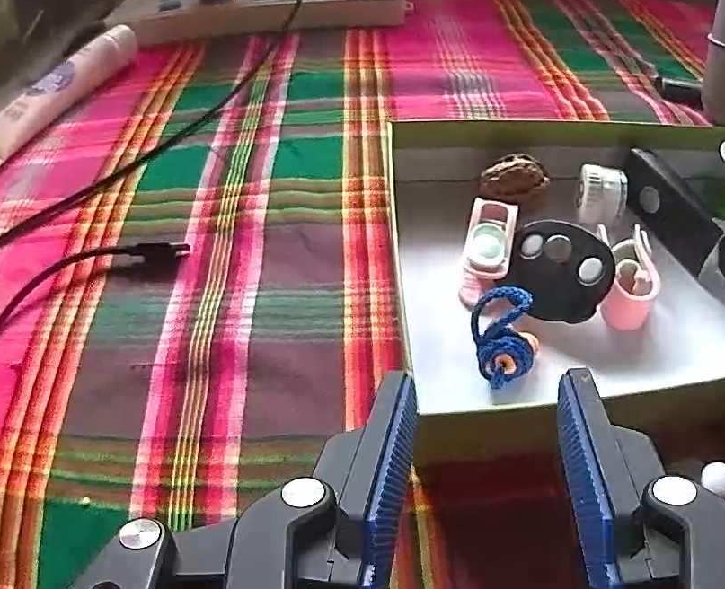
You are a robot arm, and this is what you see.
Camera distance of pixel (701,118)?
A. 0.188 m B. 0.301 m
B.
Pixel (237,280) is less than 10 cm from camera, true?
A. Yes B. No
B.
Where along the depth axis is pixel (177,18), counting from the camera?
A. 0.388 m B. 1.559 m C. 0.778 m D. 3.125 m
A.
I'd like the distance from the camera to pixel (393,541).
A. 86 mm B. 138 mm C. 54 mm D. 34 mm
A.
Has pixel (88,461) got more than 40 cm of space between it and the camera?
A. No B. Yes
A.
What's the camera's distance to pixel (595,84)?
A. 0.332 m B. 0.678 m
A.
